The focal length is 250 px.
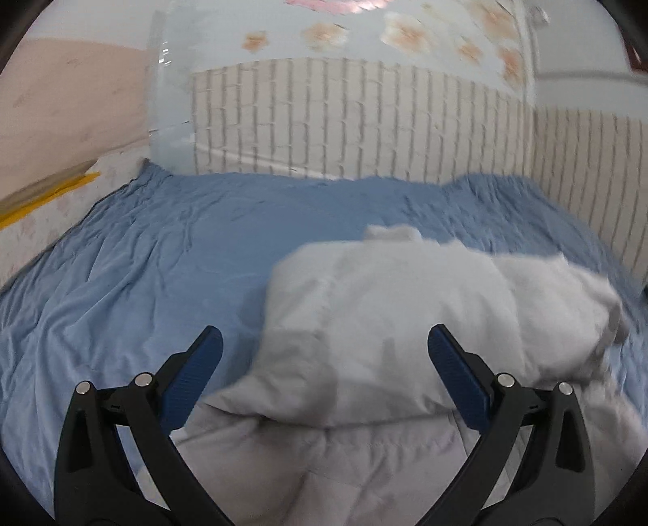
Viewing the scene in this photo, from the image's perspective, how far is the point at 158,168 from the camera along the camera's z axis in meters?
1.152

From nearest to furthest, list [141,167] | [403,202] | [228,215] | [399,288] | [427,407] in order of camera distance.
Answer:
[427,407] → [399,288] → [228,215] → [403,202] → [141,167]

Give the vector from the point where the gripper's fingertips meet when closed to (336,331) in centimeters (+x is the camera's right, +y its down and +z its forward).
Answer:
(1.1, 1.7, 5.4)

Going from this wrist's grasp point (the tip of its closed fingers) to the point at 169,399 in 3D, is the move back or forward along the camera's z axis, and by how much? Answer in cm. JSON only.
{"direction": "back", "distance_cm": 7.1}

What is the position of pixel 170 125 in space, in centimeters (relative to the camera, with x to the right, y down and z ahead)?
(-88.7, -80.2, 112.2)

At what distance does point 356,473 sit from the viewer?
5.49 inches

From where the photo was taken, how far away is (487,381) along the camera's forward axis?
0.064m

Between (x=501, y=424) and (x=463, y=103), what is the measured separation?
5.123 ft

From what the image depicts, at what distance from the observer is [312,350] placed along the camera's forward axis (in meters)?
0.193

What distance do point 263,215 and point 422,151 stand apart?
3.200 feet

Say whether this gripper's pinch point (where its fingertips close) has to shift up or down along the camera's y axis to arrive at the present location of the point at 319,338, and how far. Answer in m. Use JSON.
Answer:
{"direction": "down", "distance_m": 0.025}

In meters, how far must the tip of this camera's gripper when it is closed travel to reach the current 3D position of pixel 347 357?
0.067

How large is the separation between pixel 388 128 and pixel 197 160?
1.076 meters

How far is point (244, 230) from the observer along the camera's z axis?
0.643 m

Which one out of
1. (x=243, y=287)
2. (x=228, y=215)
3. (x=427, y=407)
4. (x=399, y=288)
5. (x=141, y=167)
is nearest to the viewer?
(x=427, y=407)

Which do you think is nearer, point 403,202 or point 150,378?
point 150,378

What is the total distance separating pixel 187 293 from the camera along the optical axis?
0.389 meters

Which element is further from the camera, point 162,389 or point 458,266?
point 458,266

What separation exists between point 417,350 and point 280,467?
140 millimetres

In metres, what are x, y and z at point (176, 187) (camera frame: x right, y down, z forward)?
(-0.710, -0.364, 1.045)

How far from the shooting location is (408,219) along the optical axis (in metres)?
0.769

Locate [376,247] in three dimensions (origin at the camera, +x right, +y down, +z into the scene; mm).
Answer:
(57, -16, 263)

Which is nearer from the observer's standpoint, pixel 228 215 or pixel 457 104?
pixel 228 215

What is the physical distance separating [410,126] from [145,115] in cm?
148.7

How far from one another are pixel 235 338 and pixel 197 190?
0.938 meters

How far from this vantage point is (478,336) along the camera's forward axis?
0.542ft

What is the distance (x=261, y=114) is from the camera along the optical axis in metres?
1.129
